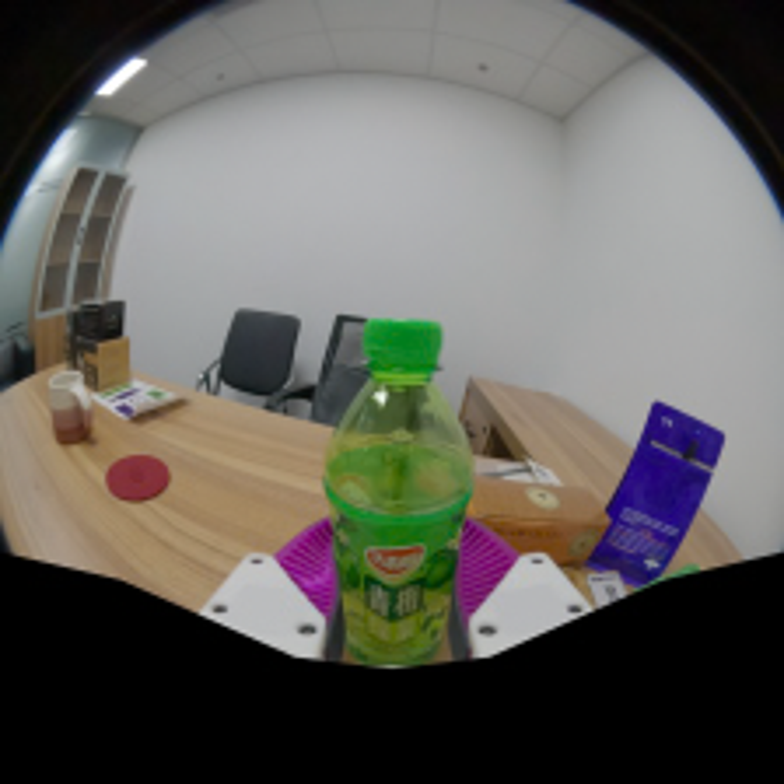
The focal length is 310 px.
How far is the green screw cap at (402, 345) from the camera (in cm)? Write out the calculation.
Physical size ~ 1.7 cm
Edges: (402, 320), (402, 376)
Size in pixels = 376 - 320 = 56 px
Depth = focal length * physical size / size in pixels = 310 * 1.7 / 56 = 9.4 cm
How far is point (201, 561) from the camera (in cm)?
17.8
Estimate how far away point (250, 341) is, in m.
1.28
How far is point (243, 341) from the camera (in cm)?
128.3
